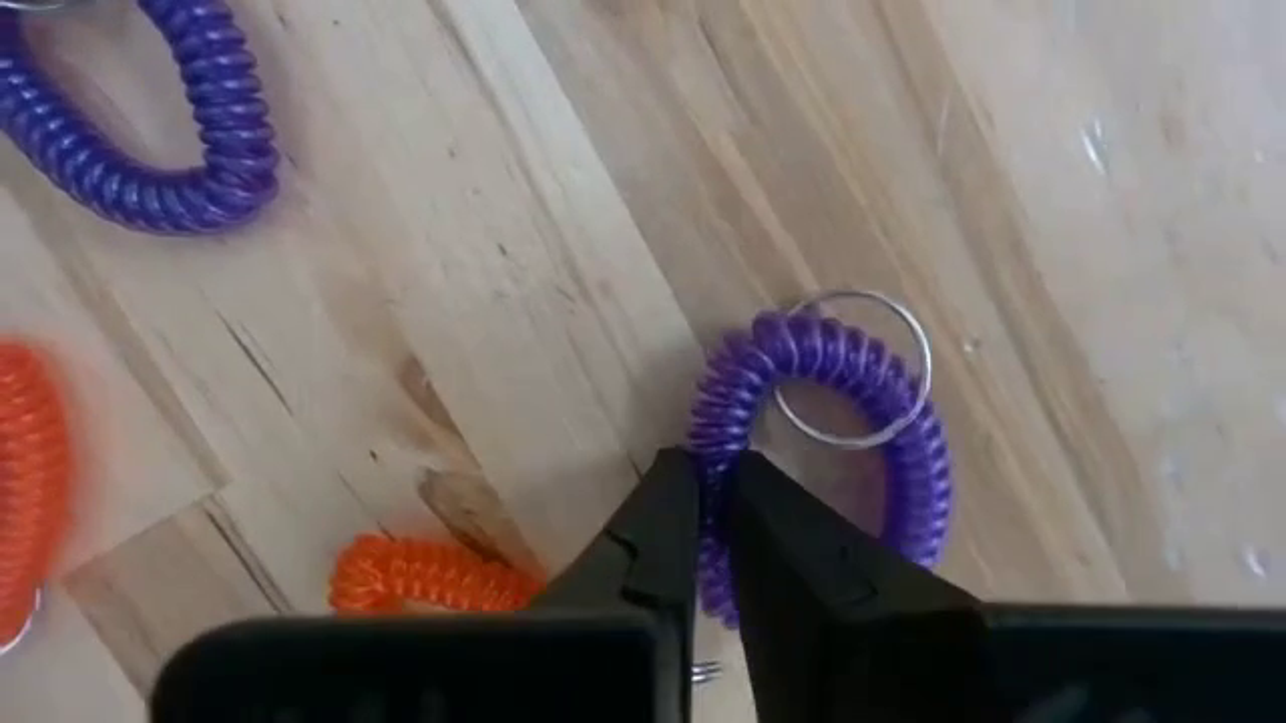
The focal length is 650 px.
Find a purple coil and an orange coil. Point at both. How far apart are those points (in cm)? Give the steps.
Purple coil: pixel (796, 344), depth ≈ 9.3 cm
Orange coil: pixel (404, 571), depth ≈ 10.3 cm
Offset in the image plane ≈ 7.0 cm
Depth offset = 10.3 − 9.3 = 1.0 cm
Distance = √(offset in the image plane² + depth offset²) = √(7.0² + 1.0²) = 7.1 cm
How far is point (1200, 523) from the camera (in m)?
0.097
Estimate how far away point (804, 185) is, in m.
0.093
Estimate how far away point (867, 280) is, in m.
0.095
